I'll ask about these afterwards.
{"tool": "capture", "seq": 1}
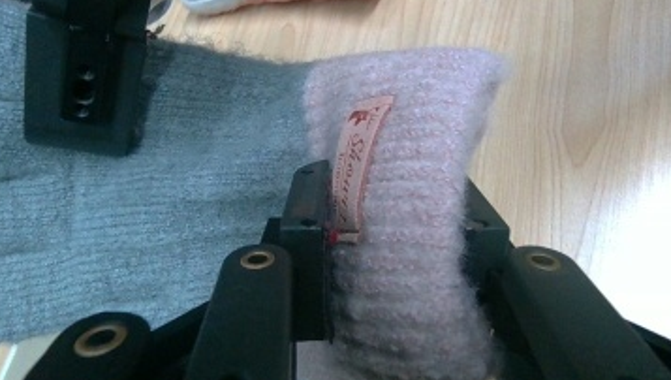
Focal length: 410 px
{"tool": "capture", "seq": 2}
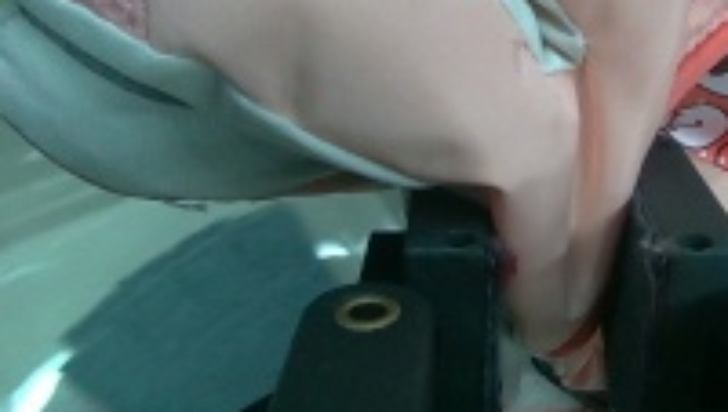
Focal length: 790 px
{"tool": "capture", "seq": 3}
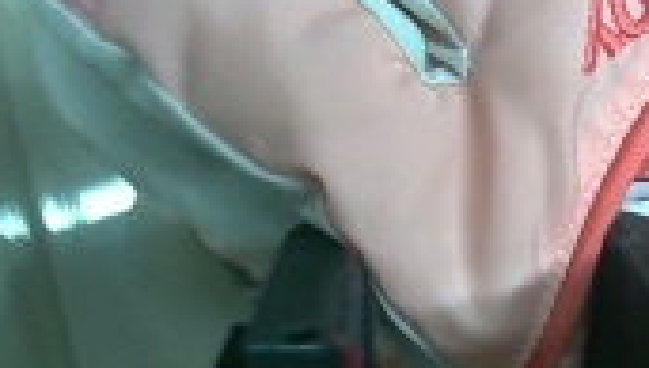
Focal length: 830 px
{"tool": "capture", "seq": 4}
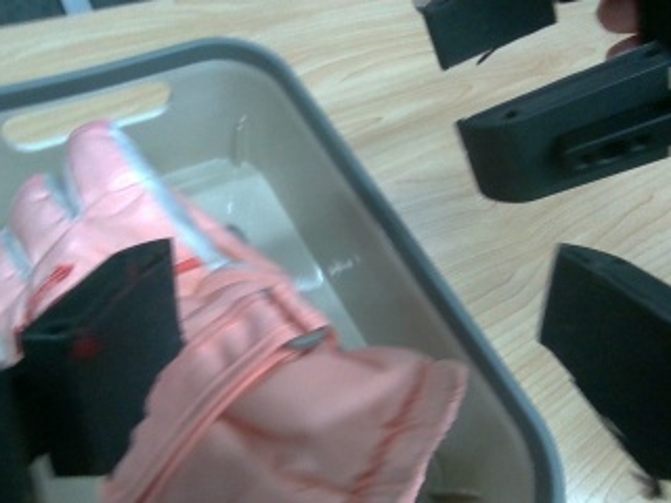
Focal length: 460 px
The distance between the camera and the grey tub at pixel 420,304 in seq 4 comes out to 20 centimetres.
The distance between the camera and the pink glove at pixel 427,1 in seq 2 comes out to 7 centimetres.
